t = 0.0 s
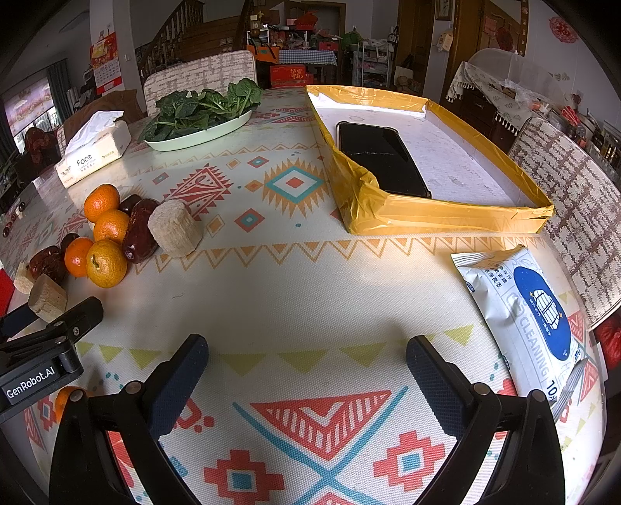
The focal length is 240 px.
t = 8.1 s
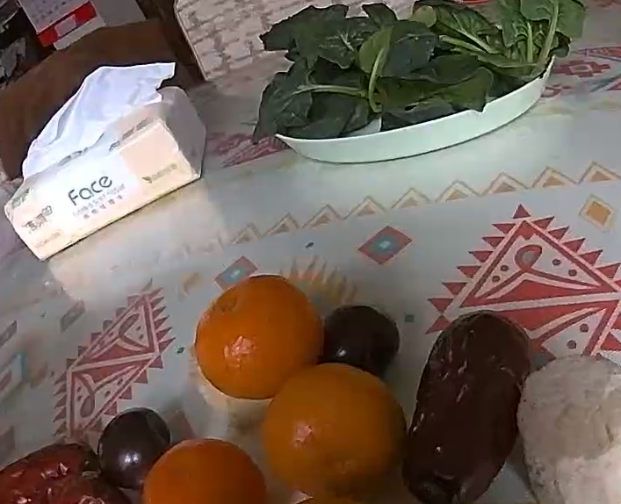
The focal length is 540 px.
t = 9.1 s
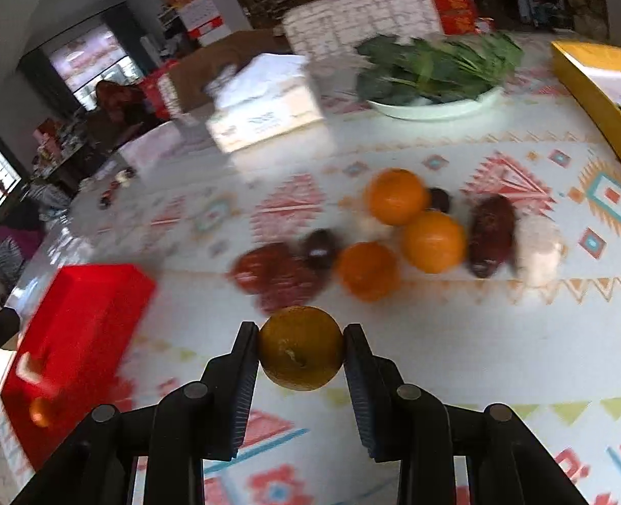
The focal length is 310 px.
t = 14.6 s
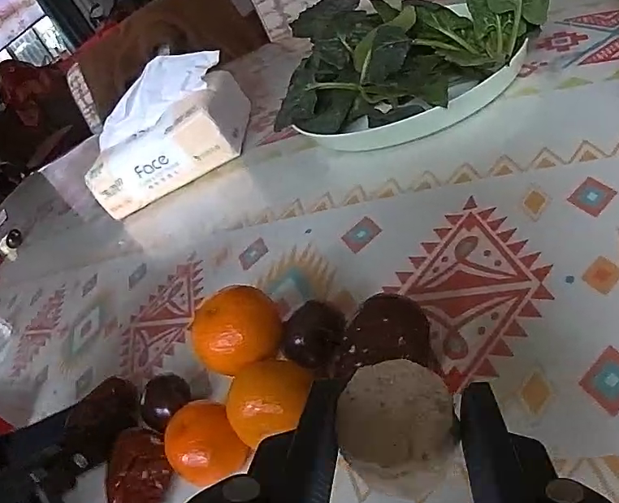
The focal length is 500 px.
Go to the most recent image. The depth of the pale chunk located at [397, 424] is 10.1 cm.
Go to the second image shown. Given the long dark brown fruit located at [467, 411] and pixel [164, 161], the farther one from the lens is pixel [164, 161].
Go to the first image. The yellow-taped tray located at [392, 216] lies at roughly 13.4 cm from the camera.
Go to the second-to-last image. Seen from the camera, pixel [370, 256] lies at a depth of 17.1 cm.
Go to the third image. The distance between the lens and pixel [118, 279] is 30.0 cm.
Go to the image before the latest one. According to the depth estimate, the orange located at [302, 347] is 10.2 cm from the camera.
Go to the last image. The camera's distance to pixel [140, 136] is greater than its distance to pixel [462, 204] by 16.7 cm.
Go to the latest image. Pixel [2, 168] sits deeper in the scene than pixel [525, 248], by 302.3 cm.
